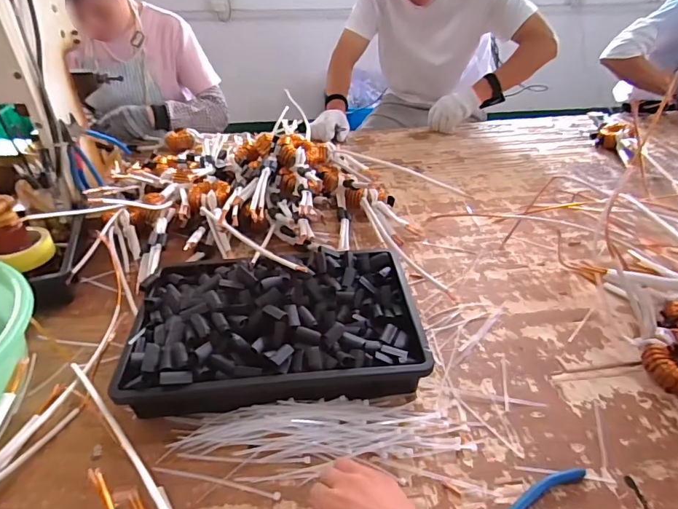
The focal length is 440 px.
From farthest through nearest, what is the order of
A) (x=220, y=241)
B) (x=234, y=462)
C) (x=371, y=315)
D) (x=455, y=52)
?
(x=455, y=52)
(x=220, y=241)
(x=371, y=315)
(x=234, y=462)

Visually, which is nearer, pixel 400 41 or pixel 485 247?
pixel 485 247

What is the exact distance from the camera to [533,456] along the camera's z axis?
471mm

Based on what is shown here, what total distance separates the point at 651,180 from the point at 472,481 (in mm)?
853

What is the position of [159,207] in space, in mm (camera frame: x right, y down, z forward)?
(-306, -81, 750)

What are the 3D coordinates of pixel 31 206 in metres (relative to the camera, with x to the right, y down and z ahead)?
(-0.509, -0.079, 0.729)

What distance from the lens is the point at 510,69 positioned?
3.806 ft

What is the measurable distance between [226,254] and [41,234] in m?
0.299

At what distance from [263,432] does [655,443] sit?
438mm

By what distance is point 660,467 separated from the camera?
0.458 m

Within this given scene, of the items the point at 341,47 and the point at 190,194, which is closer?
the point at 190,194

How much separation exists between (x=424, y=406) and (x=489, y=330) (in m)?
0.169

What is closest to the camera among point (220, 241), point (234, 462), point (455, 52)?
point (234, 462)

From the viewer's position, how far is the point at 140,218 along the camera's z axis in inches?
32.20

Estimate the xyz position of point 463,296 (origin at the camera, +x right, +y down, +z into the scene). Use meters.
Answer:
(0.194, 0.065, 0.675)

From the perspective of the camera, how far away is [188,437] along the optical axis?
0.490 m

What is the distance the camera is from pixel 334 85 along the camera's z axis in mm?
1281

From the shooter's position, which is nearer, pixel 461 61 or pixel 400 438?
pixel 400 438

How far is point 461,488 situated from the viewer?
0.444 meters

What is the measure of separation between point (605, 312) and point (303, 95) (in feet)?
8.284

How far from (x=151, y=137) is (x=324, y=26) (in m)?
1.776

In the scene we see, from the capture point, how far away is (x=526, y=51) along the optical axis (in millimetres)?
1125

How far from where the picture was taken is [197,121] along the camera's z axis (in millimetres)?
1180
